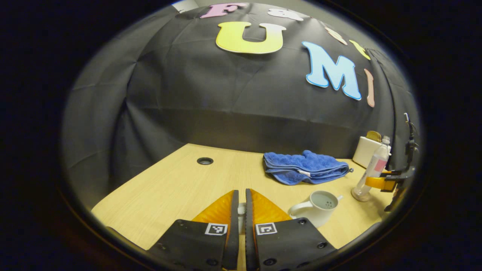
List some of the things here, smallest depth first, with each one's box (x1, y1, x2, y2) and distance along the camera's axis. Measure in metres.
- white mug: [288, 191, 343, 228]; 0.132 m
- blue towel: [264, 150, 352, 185]; 0.348 m

